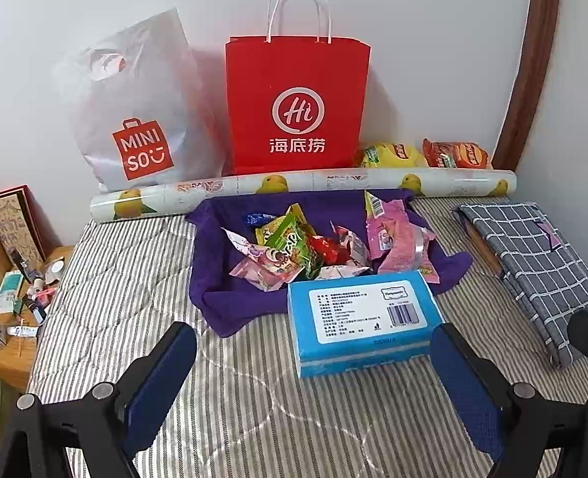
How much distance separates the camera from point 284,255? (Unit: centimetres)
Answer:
about 39.0 cm
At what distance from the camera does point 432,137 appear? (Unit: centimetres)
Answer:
about 66.9 cm
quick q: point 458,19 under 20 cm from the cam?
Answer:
no
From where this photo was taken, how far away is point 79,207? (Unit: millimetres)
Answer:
about 647 mm
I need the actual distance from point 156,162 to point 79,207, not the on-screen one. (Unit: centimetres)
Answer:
about 36.5 cm
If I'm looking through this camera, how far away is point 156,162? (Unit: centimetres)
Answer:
about 46.6 cm
